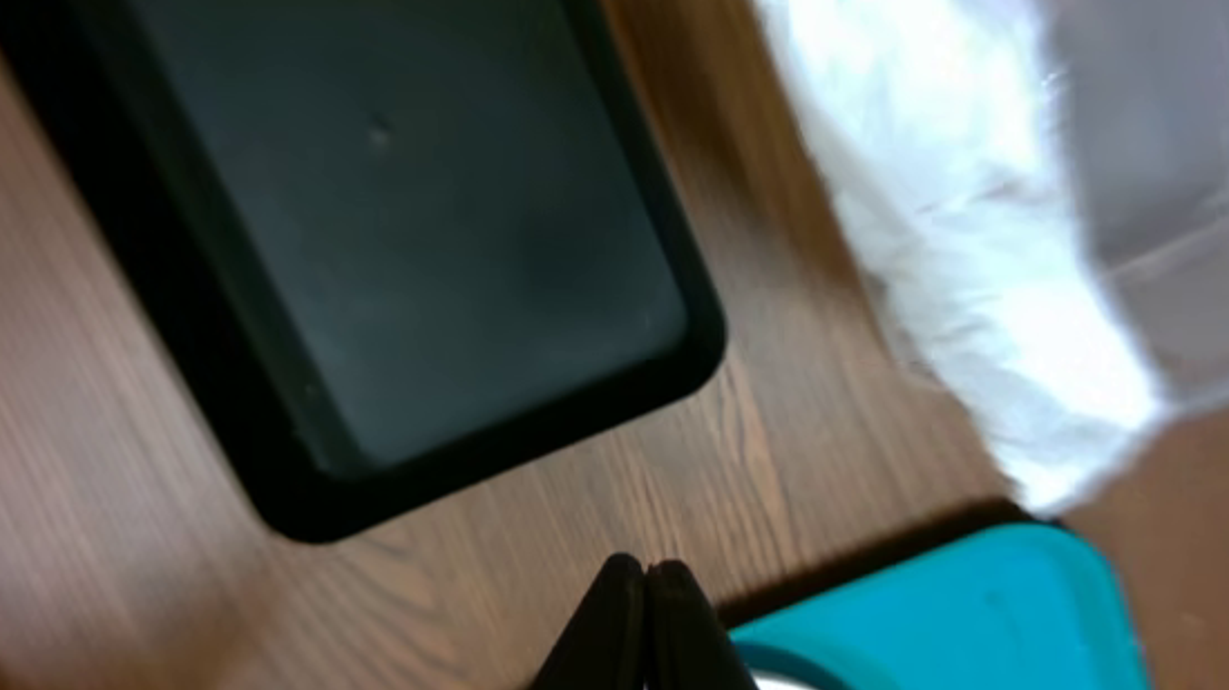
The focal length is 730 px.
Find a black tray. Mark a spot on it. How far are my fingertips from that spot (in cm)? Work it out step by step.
Where the fingertips would meet: at (642, 591), depth ≈ 9.5 cm
Black tray: at (336, 101), depth ≈ 27.4 cm
Ahead = object depth - fingertip depth = 27.4 - 9.5 = 17.9 cm
Right of the fingertips ≈ -11.8 cm
Down from the fingertips ≈ -12.2 cm
Straight-line distance = √(ahead² + right² + down²) = √(17.9² + (-11.8)² + (-12.2)²) = 24.7 cm
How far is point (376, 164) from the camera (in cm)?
27.9
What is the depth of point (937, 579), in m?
0.323
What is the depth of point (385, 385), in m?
0.295
